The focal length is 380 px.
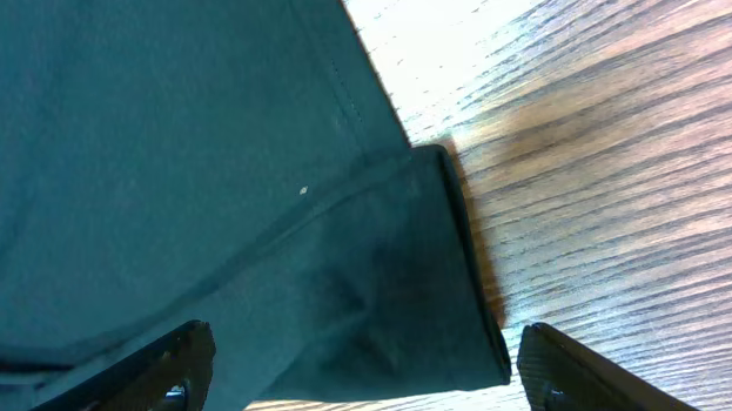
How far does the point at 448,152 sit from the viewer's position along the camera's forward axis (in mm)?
145

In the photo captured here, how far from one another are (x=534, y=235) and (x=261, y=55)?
0.423ft

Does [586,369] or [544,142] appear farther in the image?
[544,142]

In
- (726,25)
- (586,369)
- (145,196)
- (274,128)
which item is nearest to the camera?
(586,369)

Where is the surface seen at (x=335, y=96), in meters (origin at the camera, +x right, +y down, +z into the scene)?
(-0.012, -0.043, 0.151)

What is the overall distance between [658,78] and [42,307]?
336 millimetres

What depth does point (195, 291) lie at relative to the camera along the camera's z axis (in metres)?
0.200

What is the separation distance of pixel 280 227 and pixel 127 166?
0.087 m

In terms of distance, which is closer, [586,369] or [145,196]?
[586,369]

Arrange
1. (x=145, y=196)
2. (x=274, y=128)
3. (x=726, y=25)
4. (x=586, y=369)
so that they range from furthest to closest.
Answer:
1. (x=145, y=196)
2. (x=274, y=128)
3. (x=726, y=25)
4. (x=586, y=369)

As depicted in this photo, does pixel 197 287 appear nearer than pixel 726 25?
No

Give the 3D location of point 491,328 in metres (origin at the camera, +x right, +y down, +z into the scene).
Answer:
(0.052, 0.051, 0.158)

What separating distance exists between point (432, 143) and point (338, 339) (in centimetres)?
10.3

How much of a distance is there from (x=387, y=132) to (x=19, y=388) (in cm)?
31.7

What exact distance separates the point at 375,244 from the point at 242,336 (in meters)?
0.093

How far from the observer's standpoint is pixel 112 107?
18.2cm

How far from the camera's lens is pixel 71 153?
19.7cm

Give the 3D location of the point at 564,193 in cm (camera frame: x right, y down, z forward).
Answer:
(7.2, -0.4, 13.7)

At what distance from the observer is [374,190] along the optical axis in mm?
157

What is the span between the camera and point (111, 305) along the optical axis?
221 mm

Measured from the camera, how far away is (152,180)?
0.188 meters

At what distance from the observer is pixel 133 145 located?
0.607ft

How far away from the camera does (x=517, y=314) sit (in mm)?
155
